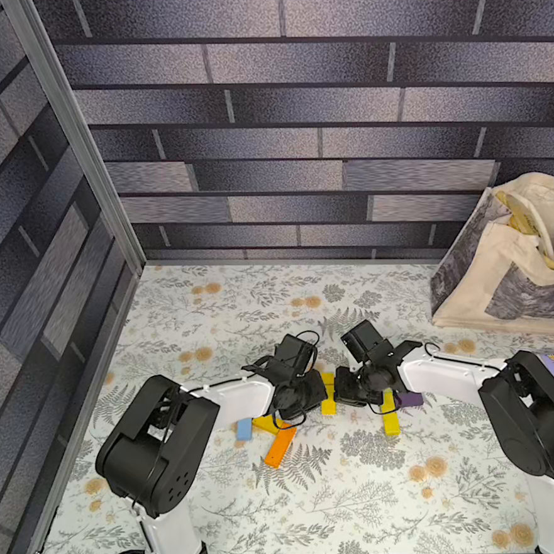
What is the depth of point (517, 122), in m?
0.978
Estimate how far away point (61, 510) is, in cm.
83.9
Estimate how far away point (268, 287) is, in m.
1.186
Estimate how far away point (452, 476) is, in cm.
87.6
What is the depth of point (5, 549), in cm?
77.7
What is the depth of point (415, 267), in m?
1.230
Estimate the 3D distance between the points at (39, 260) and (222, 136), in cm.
44.2
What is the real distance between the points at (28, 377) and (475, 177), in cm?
102.6
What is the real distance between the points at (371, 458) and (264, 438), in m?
0.220
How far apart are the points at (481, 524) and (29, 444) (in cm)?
83.6
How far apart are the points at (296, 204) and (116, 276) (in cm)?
50.9
